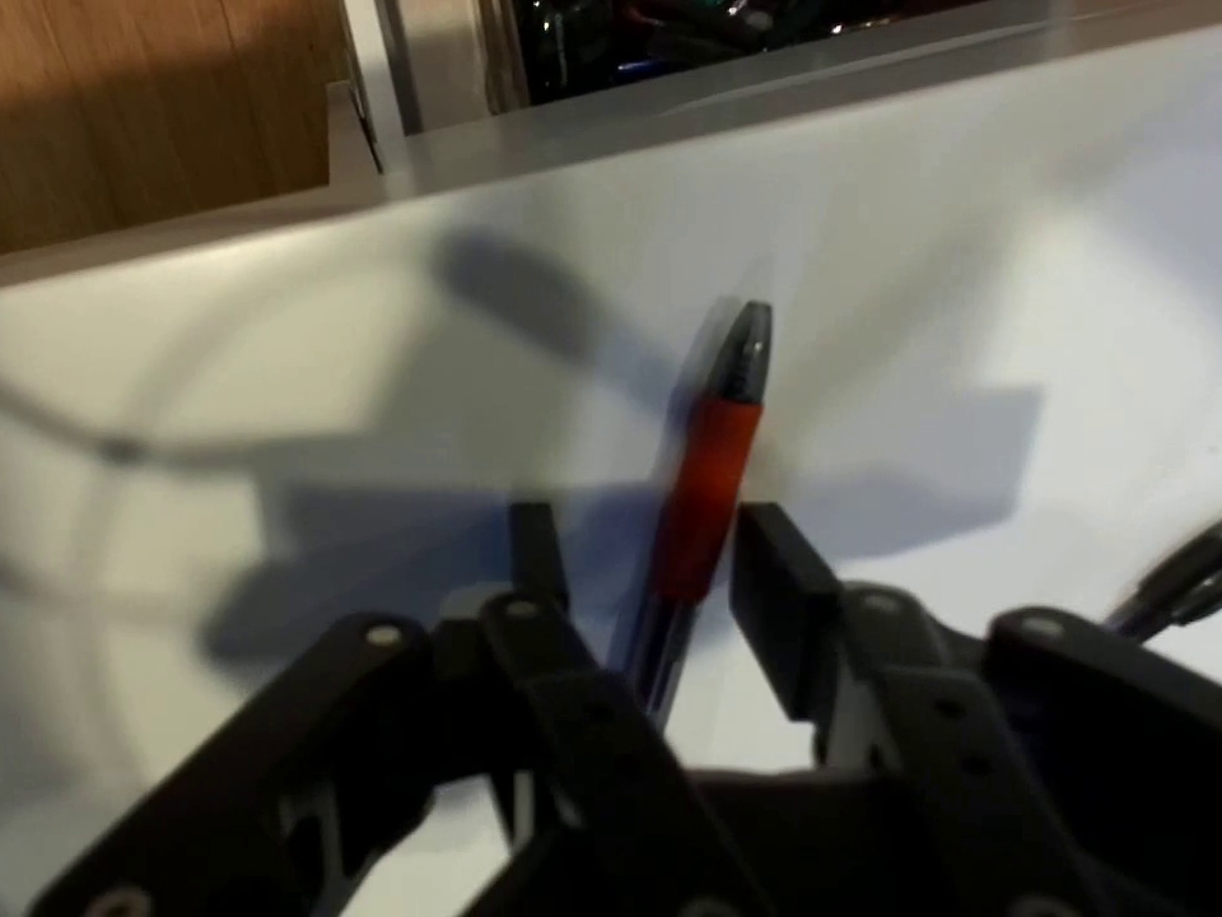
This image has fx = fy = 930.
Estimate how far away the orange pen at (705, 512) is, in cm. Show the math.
Real size ≈ 1.2 cm
Endpoints: (666, 499), (731, 521)
Size in the image = √((731 - 666)² + (521 - 499)²) = 69 px
Distance from the camera = focal length × real size / size in the image = 930 × 1.2 / 69 = 16.2 cm
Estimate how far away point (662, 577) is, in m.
0.171
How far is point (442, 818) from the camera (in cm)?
19.7
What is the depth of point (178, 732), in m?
0.179
